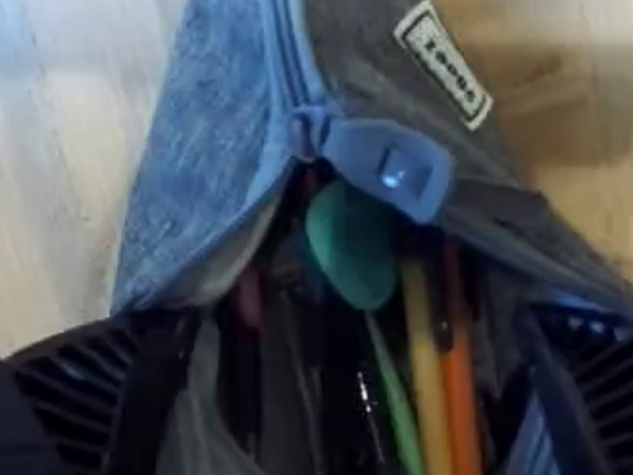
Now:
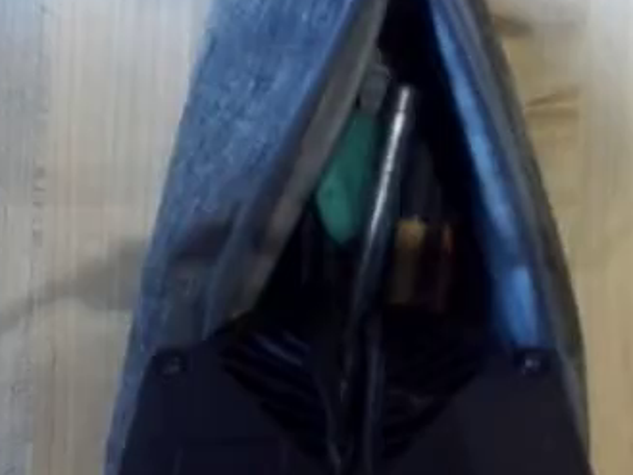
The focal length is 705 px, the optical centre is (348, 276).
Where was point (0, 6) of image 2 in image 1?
[22, 142]
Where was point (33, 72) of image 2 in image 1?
[68, 190]
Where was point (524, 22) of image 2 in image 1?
out of view
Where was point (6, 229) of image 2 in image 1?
hidden
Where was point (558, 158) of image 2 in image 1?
[572, 126]
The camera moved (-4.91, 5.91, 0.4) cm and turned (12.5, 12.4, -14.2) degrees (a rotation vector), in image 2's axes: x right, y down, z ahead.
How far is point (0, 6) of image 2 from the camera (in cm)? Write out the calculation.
Match in image 1: (22, 142)
Lens distortion: small
Without the rotation = (22, 142) rotated by (-12.5, -12.4, 14.2) degrees = (-141, 186)
Shift in y = 186 - 6 = 180 px
Pixels from centre = 186 - 276 = -90 px
Depth = (focal length × move down - pixels from centre × move ahead) / shift = (705 × 5.91 - (-90) × 0.4) / 180 = (4166.55 - (-36)) / 180 = 4202.55 / 180 = 23.3 cm
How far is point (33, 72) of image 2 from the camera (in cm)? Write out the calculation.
Match in image 1: (68, 190)
Lens distortion: small
Without the rotation = (68, 190) rotated by (-12.5, -12.4, 14.2) degrees = (-107, 249)
Shift in y = 249 - 72 = 177 px
Pixels from centre = 249 - 276 = -27 px
Depth = (focal length × move down - pixels from centre × move ahead) / shift = (705 × 5.91 - (-27) × 0.4) / 177 = (4166.55 - (-10.8)) / 177 = 4177.35 / 177 = 23.6 cm
